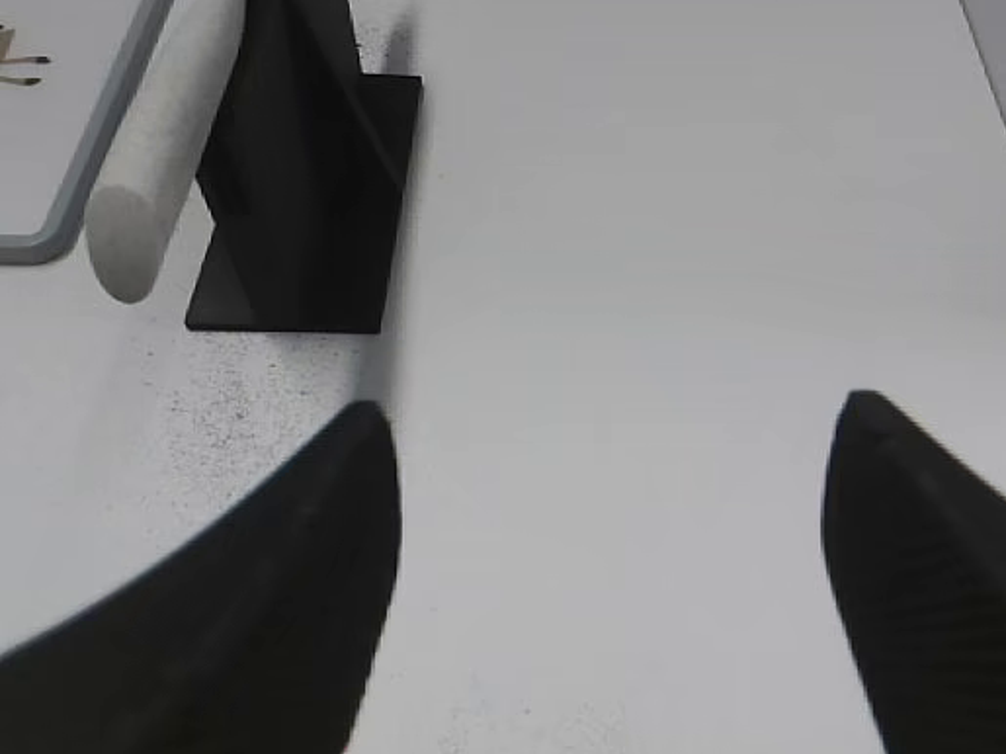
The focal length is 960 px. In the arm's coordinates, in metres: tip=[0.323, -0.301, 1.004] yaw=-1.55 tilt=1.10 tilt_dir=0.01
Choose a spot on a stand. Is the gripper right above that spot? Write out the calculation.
Stand: pixel (293, 192)
Where the gripper would land: below the image
Offset right in the image ≈ -0.120 m
Offset up in the image ≈ 0.206 m
Image right, in the arm's axes = (cos(yaw), sin(yaw)) = (cos(-1.55), sin(-1.55)) = (0.021, -1.000)
Image up, in the arm's axes = (-sin(yaw), cos(yaw)) = (1.000, 0.021)
Move = offset right × image right + offset up × image up = -0.120 × (0.021, -1.000) + 0.206 × (1.000, 0.021) = (0.203, 0.124) m
New position = tip + move = (0.323, -0.301) + (0.203, 0.124) = (0.526, -0.177) m
Distance to move = √(0.203² + 0.124²) = 0.238 m
Lined up (within 0.02 m)? 0.238 ≥ 0.02, so no
